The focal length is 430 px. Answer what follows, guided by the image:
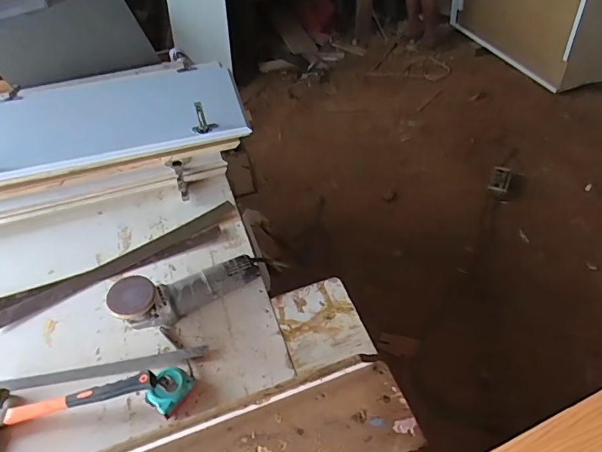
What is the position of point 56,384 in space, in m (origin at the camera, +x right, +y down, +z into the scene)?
(-0.422, 0.274, 0.786)

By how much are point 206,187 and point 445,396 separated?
1128 millimetres

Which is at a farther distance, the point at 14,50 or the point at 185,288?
the point at 14,50

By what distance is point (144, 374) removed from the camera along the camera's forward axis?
0.72m

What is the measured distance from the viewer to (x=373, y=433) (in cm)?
65.0

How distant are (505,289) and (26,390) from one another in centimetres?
167.9

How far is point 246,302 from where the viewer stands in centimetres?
86.6

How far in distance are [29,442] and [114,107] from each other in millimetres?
840

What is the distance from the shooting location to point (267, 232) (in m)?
2.29

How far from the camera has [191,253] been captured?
0.98 m

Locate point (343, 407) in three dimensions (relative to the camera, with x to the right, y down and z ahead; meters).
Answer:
(0.068, 0.288, 0.685)

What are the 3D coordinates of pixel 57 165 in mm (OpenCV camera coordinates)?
(-592, -147, 1109)

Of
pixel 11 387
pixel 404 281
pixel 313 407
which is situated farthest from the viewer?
pixel 404 281

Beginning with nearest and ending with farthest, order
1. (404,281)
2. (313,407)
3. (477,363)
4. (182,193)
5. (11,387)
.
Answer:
1. (313,407)
2. (11,387)
3. (182,193)
4. (477,363)
5. (404,281)

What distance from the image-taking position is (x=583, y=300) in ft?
5.65

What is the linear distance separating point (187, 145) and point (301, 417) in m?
0.73

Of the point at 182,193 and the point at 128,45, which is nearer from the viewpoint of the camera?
the point at 182,193

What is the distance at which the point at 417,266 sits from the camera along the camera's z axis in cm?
185.5

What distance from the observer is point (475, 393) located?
1532mm

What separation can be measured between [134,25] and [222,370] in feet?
4.75

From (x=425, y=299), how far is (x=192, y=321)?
3.903ft

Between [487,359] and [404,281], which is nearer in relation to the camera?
[487,359]

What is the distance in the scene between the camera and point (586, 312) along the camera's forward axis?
1.68 meters
